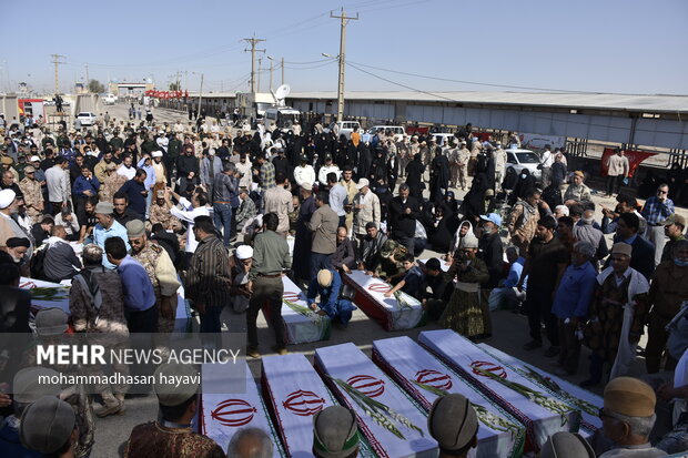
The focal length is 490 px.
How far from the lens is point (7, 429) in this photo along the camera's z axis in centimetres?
245

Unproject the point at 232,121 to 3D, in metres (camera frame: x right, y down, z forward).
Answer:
(-10.73, -10.36, 47.16)

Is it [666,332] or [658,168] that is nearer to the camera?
[666,332]

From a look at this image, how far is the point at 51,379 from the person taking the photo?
286 centimetres

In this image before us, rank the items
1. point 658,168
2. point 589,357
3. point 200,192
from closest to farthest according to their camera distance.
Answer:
point 589,357 → point 200,192 → point 658,168

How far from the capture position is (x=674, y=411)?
375 centimetres

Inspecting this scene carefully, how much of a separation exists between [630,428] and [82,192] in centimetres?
960

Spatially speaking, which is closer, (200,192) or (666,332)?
(666,332)

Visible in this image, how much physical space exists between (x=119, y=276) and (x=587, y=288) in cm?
450

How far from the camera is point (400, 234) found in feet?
27.7

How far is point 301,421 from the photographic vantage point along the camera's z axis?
12.1ft

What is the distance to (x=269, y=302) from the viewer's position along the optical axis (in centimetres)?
545

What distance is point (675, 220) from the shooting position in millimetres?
6008

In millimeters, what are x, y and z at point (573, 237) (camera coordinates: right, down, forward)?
(2788, 108, 5965)

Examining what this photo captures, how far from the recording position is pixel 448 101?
30.8 metres

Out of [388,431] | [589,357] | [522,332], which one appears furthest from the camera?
[522,332]

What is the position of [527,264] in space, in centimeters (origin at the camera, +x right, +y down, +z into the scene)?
(241, 47, 643)

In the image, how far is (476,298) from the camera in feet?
19.0

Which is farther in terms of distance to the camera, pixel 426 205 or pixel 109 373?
pixel 426 205

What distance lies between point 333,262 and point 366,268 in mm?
916

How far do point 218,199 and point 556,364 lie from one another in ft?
20.7

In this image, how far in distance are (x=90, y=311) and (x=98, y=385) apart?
0.73 m

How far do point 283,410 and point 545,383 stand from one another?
7.80 feet
